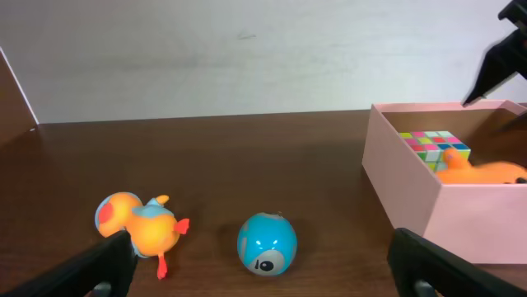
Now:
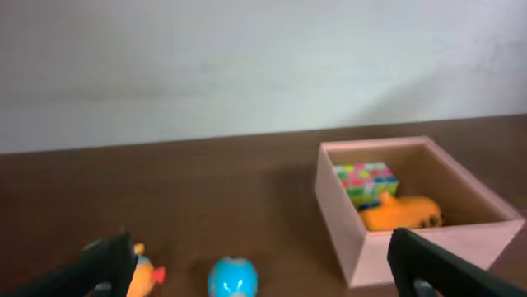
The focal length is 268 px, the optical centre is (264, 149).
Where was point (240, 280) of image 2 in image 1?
[276, 239]
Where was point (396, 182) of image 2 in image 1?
[468, 149]
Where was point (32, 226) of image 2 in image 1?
[61, 182]
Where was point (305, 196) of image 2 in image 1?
[351, 169]
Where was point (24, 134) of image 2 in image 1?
[65, 104]
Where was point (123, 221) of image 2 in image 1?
[149, 182]
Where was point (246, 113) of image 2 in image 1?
[284, 88]
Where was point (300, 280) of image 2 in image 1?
[348, 252]
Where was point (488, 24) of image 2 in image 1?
out of view
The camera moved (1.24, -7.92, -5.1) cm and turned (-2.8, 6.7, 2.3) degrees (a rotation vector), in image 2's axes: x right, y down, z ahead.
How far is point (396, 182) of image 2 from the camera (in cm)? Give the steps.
In image 1: (468, 149)
Lens distortion: small
Without the rotation = (468, 149) rotated by (2.8, -6.7, -2.3) degrees = (422, 129)
Parallax in y = 129 − 182 = -53 px
Pixels from centre = 129 − 149 = -20 px
Depth = (focal length × move down − pixels from centre × move ahead) / parallax = (268 × (-7.92) − (-20) × (-5.1)) / (-53) = (-2122.56 − 102) / (-53) = -2224.56 / (-53) = 42.0 cm
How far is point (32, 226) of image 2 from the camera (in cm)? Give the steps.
In image 1: (61, 182)
Lens distortion: small
Without the rotation = (61, 182) rotated by (2.8, -6.7, -2.3) degrees = (10, 181)
Parallax in y = 181 − 226 = -45 px
Pixels from centre = 181 − 149 = 32 px
Depth = (focal length × move down − pixels from centre × move ahead) / parallax = (268 × (-7.92) − 32 × (-5.1)) / (-45) = (-2122.56 − (-163.2)) / (-45) = -1959.36 / (-45) = 43.5 cm
